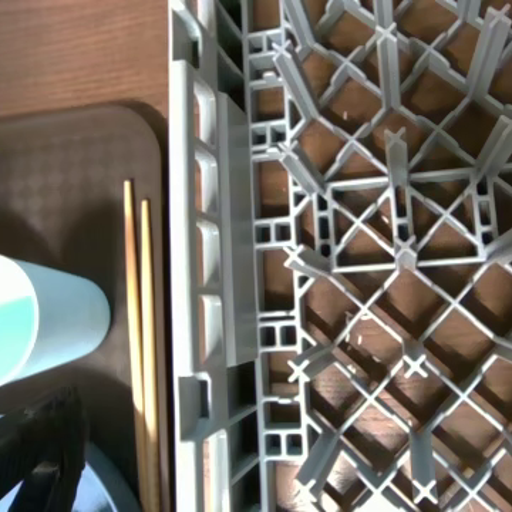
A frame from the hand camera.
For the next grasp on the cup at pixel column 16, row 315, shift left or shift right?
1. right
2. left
2.
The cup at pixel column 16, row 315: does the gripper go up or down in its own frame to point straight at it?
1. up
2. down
2.
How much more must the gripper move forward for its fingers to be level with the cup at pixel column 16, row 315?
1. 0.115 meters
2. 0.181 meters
2.
